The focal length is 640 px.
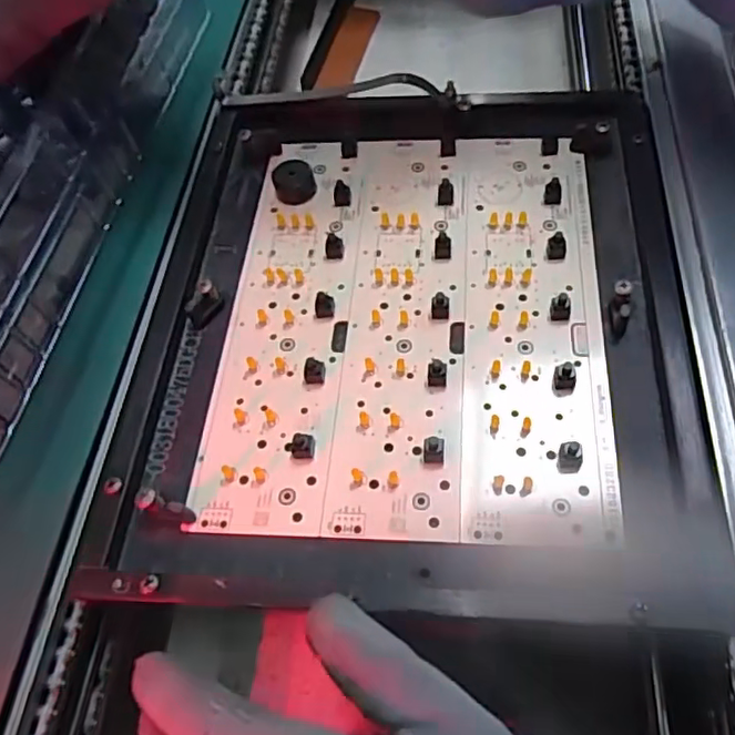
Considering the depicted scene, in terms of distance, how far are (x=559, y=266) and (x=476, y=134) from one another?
0.098 metres

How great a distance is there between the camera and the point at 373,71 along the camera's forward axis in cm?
54.5

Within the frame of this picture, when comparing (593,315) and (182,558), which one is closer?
(182,558)

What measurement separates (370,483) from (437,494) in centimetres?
2.7

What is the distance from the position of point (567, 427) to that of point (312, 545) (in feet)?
0.366

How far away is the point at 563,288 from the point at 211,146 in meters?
0.207

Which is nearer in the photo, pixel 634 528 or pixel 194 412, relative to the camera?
pixel 634 528

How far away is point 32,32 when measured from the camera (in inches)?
10.93

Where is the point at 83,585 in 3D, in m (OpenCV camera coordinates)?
(-0.103, 0.080, 0.239)

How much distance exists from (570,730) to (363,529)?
159 mm

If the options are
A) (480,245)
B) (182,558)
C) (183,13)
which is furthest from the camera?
(183,13)

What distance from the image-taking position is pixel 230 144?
0.350m

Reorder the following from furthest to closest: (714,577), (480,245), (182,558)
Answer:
(480,245) → (182,558) → (714,577)

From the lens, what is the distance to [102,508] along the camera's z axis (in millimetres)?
256

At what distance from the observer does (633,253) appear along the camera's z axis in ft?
0.964

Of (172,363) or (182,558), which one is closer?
(182,558)

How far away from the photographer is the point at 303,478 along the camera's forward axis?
10.22 inches

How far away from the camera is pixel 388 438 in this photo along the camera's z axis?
0.863 feet

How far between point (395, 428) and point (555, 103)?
20.5cm

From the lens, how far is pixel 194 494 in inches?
10.32

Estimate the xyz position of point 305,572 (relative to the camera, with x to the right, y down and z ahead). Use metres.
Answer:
(-0.023, 0.077, 0.242)

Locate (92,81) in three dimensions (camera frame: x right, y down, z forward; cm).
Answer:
(-13.1, -13.7, 31.2)

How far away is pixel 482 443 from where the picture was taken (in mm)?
256
